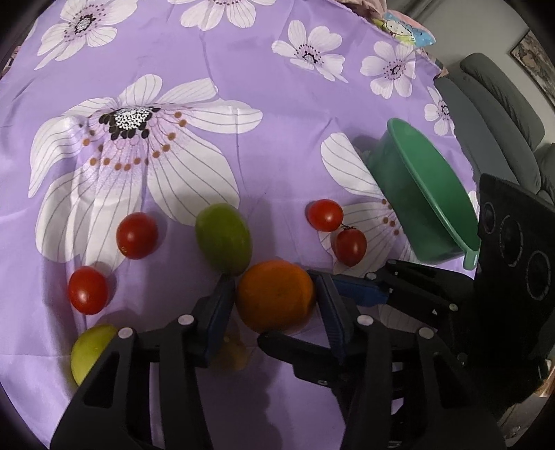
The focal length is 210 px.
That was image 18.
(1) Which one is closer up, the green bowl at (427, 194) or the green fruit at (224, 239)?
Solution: The green fruit.
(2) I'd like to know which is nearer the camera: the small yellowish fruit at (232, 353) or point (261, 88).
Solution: Closer: the small yellowish fruit at (232, 353)
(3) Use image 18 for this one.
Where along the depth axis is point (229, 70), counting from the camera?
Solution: 0.254 m.
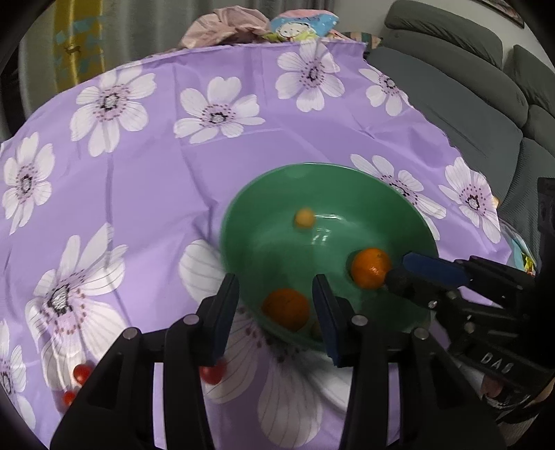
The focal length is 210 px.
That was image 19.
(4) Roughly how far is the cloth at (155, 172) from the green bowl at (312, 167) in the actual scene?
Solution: Around 0.278 m, point to point.
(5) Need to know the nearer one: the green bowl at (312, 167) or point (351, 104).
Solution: The green bowl at (312, 167) is closest.
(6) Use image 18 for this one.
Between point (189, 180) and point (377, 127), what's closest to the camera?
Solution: Looks like point (189, 180).
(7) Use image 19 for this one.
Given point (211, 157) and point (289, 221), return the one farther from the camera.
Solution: Point (211, 157) is deeper.
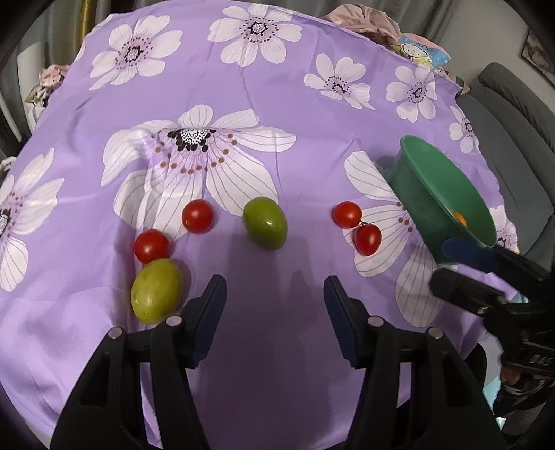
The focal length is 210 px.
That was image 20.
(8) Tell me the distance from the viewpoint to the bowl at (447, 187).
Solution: The bowl at (447, 187) sits about 0.288 m away.
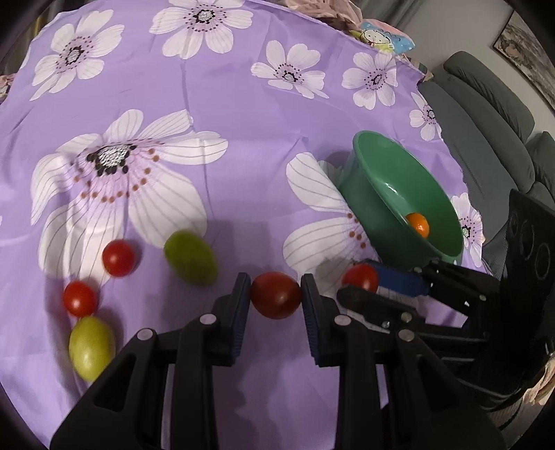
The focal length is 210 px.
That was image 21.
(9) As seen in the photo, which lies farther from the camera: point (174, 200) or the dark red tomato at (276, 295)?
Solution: Point (174, 200), it's more distant.
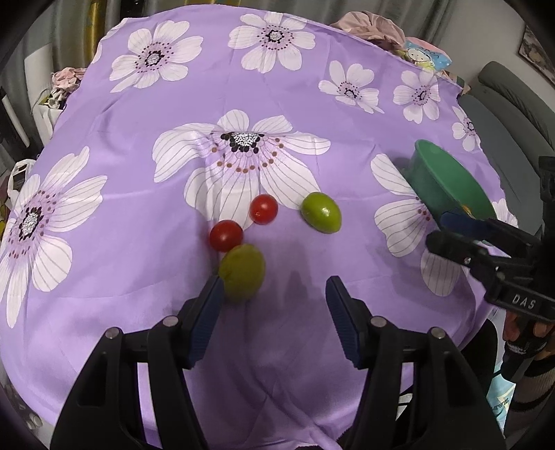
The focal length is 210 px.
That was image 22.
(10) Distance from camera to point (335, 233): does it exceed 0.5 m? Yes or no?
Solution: no
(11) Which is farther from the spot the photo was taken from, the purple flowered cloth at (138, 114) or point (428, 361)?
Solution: That would be the purple flowered cloth at (138, 114).
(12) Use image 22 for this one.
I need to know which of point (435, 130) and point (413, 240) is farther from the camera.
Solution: The farther one is point (435, 130).
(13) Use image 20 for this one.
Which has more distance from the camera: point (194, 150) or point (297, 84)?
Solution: It's point (297, 84).
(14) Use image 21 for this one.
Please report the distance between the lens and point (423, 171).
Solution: 0.283 m or so.
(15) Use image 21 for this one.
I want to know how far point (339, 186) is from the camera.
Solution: The camera is 0.240 m from point (339, 186).
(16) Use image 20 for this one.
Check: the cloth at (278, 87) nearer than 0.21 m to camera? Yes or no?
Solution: no
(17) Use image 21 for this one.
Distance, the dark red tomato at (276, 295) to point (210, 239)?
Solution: About 0.093 m, straight-line.
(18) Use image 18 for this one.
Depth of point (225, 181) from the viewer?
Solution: Around 0.168 m.
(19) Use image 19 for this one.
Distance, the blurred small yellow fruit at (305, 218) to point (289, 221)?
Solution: The distance is about 0.019 m.
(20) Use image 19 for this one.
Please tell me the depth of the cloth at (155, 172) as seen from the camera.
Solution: I'd say 0.332 m.
